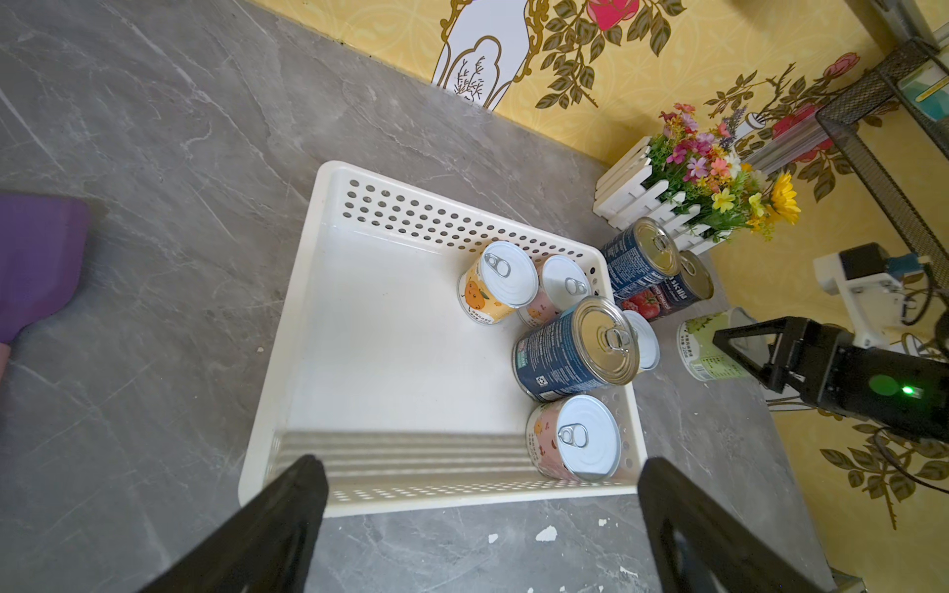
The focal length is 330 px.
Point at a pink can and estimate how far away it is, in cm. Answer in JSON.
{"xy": [575, 441], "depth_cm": 32.1}
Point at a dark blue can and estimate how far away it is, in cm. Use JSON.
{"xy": [640, 254], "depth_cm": 42.7}
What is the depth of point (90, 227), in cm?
26.4
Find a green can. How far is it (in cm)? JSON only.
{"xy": [710, 365], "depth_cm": 39.8}
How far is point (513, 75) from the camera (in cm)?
56.4
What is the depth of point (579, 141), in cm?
67.8
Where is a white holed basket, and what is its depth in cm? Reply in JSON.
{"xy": [393, 394], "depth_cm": 32.2}
